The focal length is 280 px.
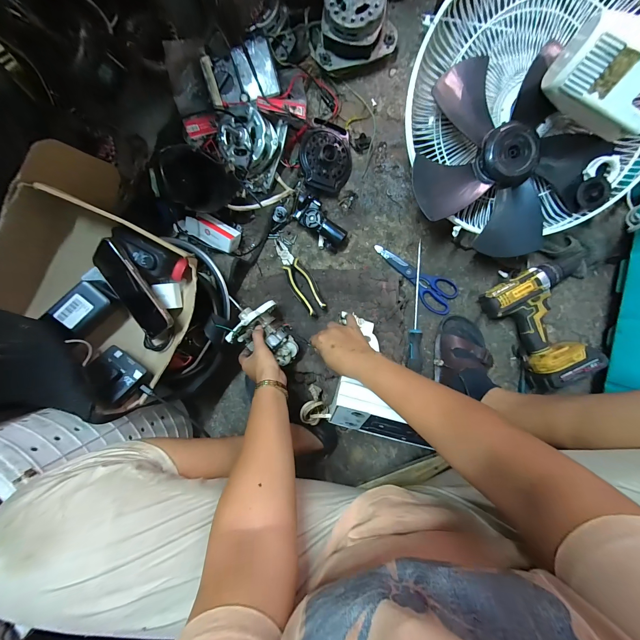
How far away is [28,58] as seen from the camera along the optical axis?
0.45 m

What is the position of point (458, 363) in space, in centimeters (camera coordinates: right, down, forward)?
(26.8, 8.4, 53.5)

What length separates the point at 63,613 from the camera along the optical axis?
235 mm

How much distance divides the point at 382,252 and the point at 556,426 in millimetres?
418

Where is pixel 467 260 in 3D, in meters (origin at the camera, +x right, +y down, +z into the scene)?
(0.319, -0.130, 0.598)

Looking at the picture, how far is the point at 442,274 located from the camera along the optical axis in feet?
1.98

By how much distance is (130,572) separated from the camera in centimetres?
25.5

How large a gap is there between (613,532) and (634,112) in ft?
1.77

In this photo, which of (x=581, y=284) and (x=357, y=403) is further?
(x=581, y=284)

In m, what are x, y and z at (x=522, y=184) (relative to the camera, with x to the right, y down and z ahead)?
(0.352, -0.236, 0.480)

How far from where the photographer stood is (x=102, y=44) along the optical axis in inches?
18.06

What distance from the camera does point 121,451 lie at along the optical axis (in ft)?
1.07

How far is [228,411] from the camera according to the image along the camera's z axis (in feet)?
2.18

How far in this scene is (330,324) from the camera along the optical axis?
1.628ft

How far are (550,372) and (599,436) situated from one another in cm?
22.3

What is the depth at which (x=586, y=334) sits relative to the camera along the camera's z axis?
57.6 centimetres

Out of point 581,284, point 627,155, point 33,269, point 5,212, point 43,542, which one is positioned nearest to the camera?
point 43,542

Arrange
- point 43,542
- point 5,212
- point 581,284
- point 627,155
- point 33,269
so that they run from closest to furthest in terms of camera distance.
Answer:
point 43,542, point 5,212, point 33,269, point 627,155, point 581,284

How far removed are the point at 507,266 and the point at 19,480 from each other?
2.785 ft

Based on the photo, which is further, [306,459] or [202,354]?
[306,459]

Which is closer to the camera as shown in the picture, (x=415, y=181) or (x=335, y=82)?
(x=415, y=181)

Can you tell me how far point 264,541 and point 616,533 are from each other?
0.26 m

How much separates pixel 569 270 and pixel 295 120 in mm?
619
